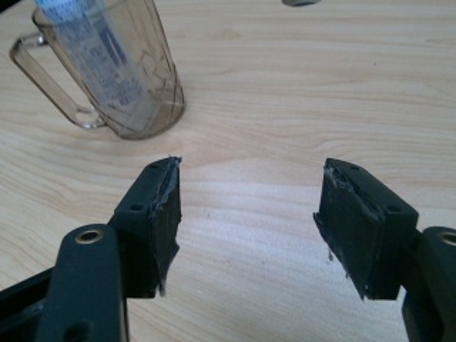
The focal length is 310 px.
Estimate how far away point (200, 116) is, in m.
0.26
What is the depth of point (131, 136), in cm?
25.0
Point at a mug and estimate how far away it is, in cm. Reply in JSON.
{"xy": [103, 37], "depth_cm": 18.3}
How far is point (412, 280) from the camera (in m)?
0.07
